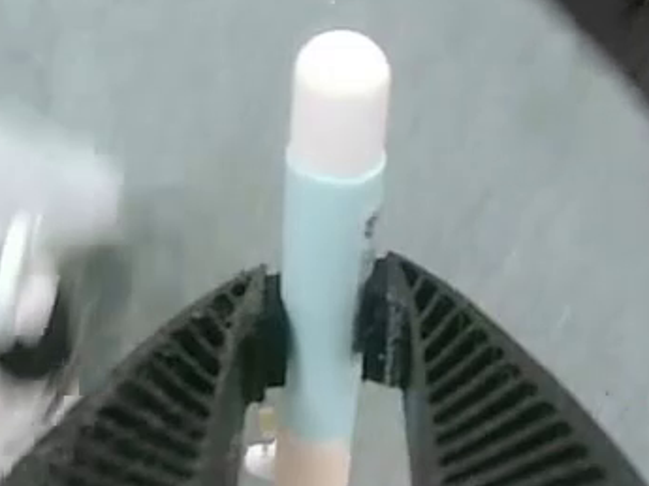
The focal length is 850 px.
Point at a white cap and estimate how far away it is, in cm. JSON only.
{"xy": [341, 102], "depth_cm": 11.3}
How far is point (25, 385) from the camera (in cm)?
32.1
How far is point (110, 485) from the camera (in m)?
0.09
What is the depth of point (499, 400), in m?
0.10
